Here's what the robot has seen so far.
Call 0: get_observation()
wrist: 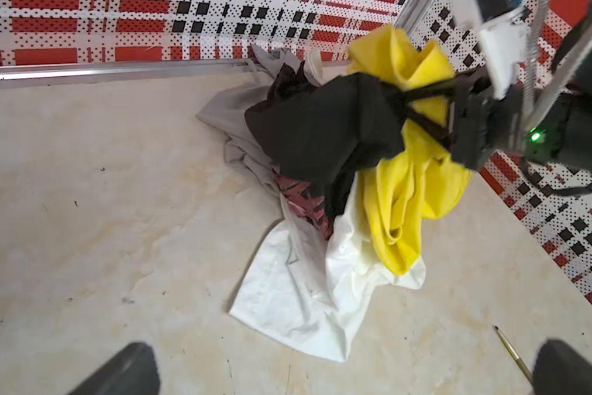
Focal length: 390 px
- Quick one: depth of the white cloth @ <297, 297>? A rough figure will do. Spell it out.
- Forty-four centimetres
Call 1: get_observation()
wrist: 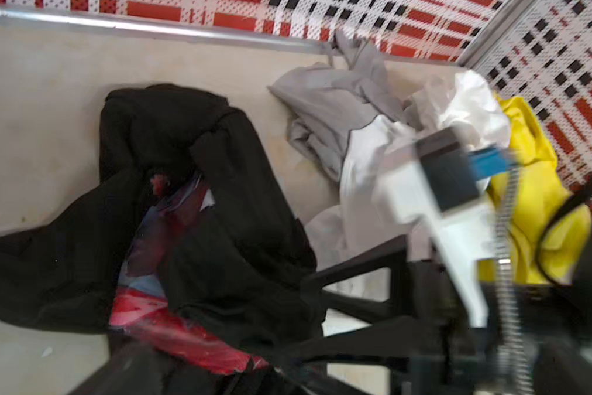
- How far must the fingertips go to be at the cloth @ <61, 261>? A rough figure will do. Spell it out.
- Thirty-one centimetres
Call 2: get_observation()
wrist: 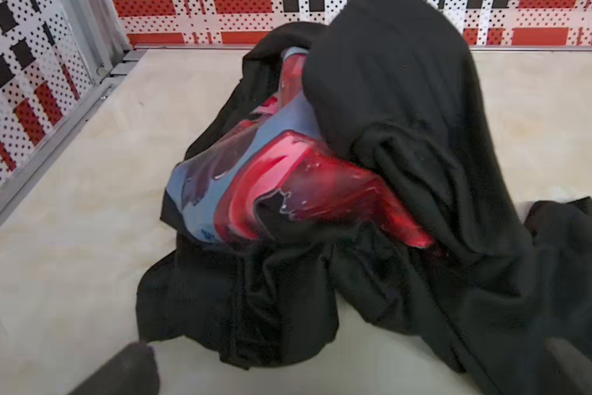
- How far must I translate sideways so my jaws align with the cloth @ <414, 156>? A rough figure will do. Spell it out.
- Right by three centimetres
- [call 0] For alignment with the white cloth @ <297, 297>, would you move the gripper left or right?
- Left
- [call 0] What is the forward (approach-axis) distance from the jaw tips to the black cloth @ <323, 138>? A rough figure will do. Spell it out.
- Thirty-two centimetres
